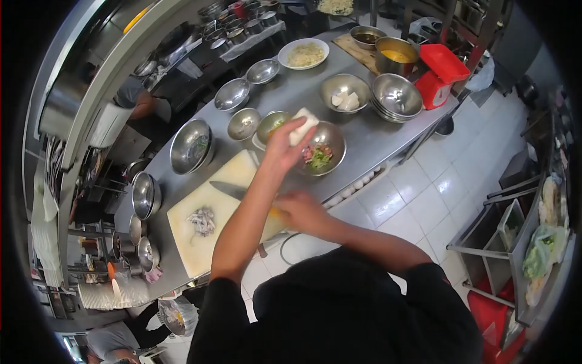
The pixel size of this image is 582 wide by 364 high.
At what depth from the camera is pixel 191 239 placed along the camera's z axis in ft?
1.91

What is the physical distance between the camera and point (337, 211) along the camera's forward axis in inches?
54.40

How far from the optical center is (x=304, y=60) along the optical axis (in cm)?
61.7

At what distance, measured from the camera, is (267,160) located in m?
0.36

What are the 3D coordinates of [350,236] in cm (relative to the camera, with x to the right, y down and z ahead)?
(10.4, 9.9, 33.6)

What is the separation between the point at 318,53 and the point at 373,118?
361 millimetres

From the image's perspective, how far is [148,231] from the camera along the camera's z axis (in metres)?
0.67

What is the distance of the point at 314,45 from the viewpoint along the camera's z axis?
0.62m

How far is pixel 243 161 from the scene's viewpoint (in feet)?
2.01

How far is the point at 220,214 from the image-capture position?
0.59 metres

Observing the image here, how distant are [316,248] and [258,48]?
1.98 metres

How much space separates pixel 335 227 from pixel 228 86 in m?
0.68

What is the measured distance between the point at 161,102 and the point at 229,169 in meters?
0.87

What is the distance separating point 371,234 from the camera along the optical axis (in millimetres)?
332

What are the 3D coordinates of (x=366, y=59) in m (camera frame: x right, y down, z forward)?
(0.290, -0.516, 0.598)

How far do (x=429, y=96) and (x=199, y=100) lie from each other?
204.5cm

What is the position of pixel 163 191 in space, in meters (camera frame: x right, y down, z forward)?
(-0.622, 0.030, 0.707)

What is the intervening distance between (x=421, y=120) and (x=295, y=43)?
1.989 ft
